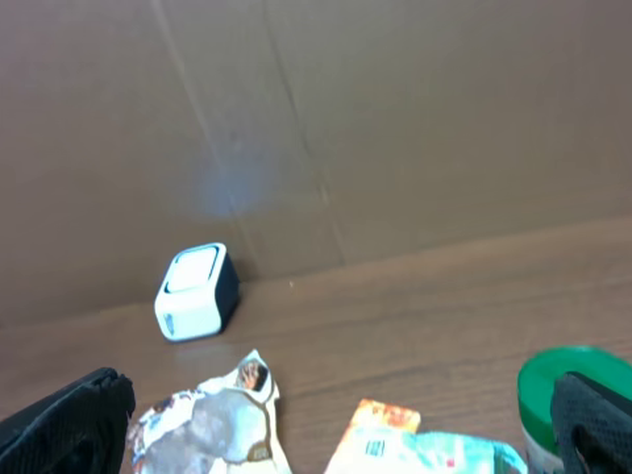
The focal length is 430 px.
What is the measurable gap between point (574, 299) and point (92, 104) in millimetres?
701

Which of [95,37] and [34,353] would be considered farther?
[34,353]

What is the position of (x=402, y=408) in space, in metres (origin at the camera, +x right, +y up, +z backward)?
(0.069, -0.135, -0.332)

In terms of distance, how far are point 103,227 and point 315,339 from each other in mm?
465

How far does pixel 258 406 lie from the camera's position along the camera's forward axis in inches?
15.63

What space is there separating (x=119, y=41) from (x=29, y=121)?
0.221 metres

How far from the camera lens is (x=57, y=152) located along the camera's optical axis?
71.9 cm

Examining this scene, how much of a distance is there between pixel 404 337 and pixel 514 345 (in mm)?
112

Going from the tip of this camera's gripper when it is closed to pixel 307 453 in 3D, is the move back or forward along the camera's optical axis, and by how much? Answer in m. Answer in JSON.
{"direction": "forward", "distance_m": 0.260}

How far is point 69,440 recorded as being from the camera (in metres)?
0.079

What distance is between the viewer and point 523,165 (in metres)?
0.550

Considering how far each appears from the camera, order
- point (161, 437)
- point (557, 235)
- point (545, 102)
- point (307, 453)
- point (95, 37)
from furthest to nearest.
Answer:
point (95, 37)
point (557, 235)
point (545, 102)
point (161, 437)
point (307, 453)

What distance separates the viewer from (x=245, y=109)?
0.609m

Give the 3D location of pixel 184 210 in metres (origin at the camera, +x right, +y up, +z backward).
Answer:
(-0.209, 0.043, -0.707)

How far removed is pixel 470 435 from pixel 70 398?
0.312 m

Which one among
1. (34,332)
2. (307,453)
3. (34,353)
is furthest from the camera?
(34,332)

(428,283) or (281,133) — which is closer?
(428,283)

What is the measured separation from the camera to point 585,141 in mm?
519

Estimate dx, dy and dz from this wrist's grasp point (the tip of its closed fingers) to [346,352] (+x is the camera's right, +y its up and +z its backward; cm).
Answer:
(2.7, -9.1, -36.9)

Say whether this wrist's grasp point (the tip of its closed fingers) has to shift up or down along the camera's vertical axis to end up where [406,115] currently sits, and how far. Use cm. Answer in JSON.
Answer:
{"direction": "up", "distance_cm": 19.6}

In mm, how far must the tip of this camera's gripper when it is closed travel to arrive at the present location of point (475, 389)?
307

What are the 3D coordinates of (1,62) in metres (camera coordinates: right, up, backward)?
(-0.469, 0.262, -0.673)

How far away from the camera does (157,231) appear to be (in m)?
0.738

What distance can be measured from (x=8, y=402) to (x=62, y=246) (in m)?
0.290

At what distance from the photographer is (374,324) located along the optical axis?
19.47 inches

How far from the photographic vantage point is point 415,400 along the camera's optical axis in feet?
1.206

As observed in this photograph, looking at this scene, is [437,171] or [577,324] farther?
[437,171]
